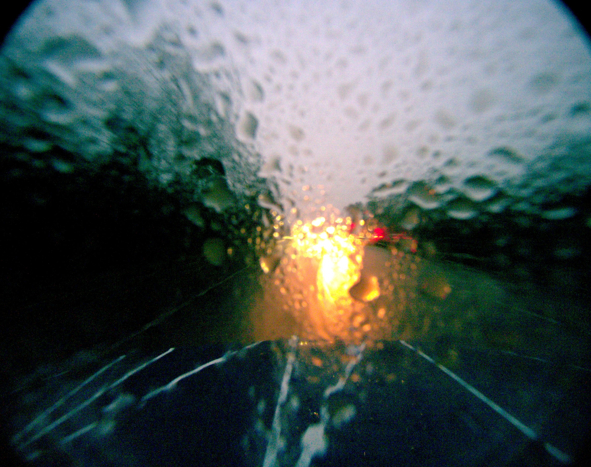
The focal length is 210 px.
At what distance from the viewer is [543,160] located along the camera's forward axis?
2725 centimetres

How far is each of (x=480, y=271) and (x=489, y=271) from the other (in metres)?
0.42

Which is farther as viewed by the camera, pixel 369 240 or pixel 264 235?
pixel 264 235

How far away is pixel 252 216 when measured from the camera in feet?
151

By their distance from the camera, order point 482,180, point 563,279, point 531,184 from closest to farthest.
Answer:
point 563,279 → point 531,184 → point 482,180

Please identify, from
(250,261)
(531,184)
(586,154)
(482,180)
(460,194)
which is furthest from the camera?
(482,180)

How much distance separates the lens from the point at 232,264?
1032cm

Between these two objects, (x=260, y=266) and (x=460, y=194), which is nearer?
(x=260, y=266)

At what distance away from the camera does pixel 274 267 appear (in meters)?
10.5

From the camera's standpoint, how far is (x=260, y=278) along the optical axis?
8050 mm

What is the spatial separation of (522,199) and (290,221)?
120ft

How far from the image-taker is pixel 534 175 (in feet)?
83.7

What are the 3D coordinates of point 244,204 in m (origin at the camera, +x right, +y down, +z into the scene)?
(-13.45, -8.01, 53.13)

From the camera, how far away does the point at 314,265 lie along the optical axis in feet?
34.7

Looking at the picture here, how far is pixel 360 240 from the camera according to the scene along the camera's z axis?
32.3m

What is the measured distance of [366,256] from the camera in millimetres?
14753

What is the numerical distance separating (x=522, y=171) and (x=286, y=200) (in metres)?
36.8

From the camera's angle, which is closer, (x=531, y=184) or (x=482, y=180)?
(x=531, y=184)

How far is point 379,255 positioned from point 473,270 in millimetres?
5906

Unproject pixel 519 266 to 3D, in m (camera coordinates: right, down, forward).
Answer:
(10.16, 1.38, 9.49)

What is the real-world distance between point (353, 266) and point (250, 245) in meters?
24.3

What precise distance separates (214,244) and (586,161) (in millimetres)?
42756

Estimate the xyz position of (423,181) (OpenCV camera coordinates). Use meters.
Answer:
(32.96, -14.00, 53.87)
